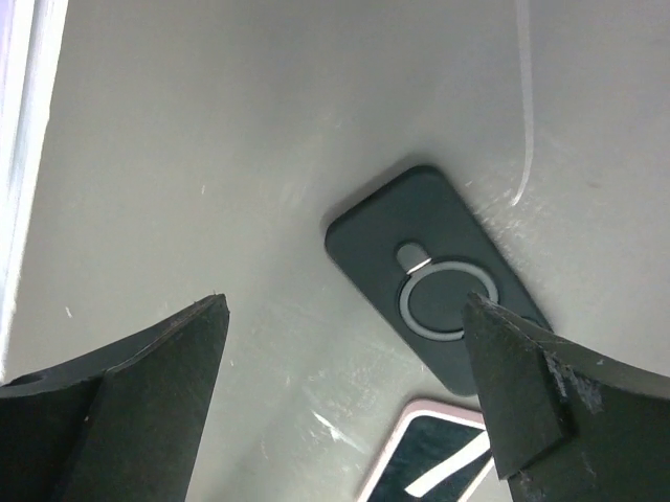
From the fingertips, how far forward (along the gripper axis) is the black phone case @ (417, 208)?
approximately 72 millimetres
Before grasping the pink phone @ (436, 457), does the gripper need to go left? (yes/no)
no
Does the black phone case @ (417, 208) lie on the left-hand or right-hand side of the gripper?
right
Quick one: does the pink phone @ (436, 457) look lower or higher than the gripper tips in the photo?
lower
